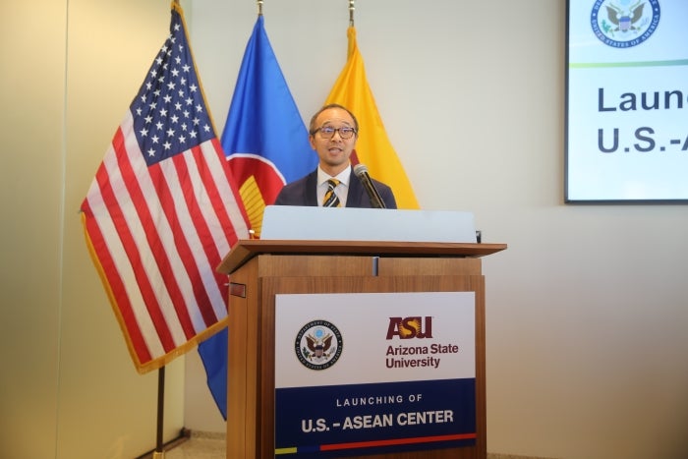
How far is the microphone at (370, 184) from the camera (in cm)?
150.3
